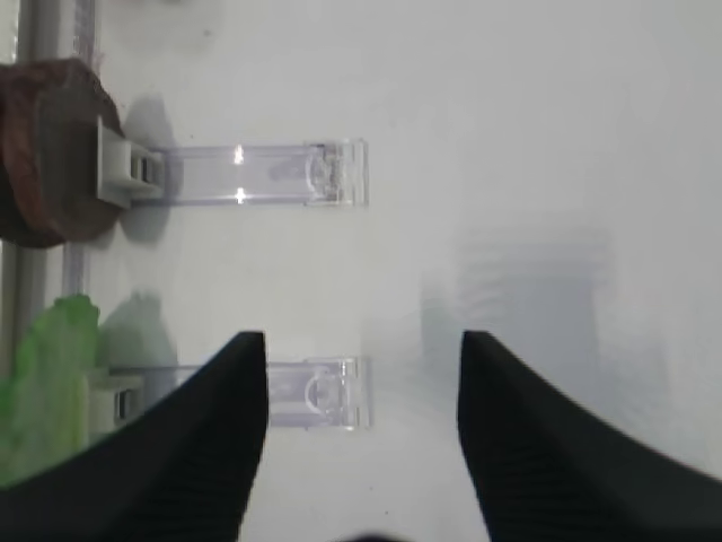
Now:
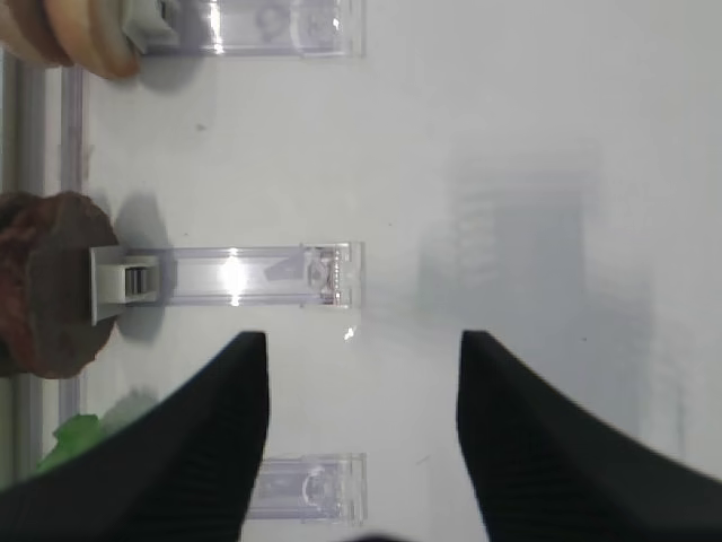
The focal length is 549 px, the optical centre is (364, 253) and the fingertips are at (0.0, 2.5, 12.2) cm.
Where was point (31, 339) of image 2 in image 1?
[35, 180]
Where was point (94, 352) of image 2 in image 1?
[98, 231]
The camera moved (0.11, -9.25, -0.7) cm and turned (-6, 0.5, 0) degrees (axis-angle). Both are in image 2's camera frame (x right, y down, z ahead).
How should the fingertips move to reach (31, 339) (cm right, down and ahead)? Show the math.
Same point in image 1: (35, 180)
Lens distortion: small
Corrected for the turn = (35, 180) rotated by (6, -0.5, 0) degrees = (22, 120)
Disparity in y = 120 - 339 = -219 px
Pixels from centre = 120 - 253 = -133 px
Depth = (focal length × move down - pixels from centre × move ahead) / disparity = (549 × (-9.25) - (-133) × (-0.7)) / (-219) = (-5078.25 - 93.1) / (-219) = -5171.35 / (-219) = 23.6 cm
Right of the camera ≈ -14.2 cm
Down from the camera ≈ 3.6 cm
Offset = (right, down, depth) - fingertips = (-14.2, 3.6, 23.6) - (0.0, 2.5, 12.2) = (-14.2, 1.1, 11.4) cm
Between the fingers? no
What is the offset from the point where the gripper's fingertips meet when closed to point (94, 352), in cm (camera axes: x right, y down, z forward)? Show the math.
Same point in image 1: (98, 231)
Lens distortion: small
Corrected for the turn = (98, 231) rotated by (6, -0.5, 0) degrees = (89, 173)
Disparity in y = 173 - 352 = -179 px
Pixels from centre = 173 - 253 = -80 px
Depth = (focal length × move down - pixels from centre × move ahead) / disparity = (549 × (-9.25) - (-80) × (-0.7)) / (-179) = (-5078.25 - 56) / (-179) = -5134.25 / (-179) = 28.7 cm
Right of the camera = (x - centre x) × depth / focal length = (94 - 364) × 28.7 / 549 = -14.1 cm
Down from the camera = (y - centre y) × depth / focal length = (352 - 253) × 28.7 / 549 = 5.2 cm
Offset = (right, down, depth) - fingertips = (-14.1, 5.2, 28.7) - (0.0, 2.5, 12.2) = (-14.1, 2.7, 16.5) cm
Between the fingers? no
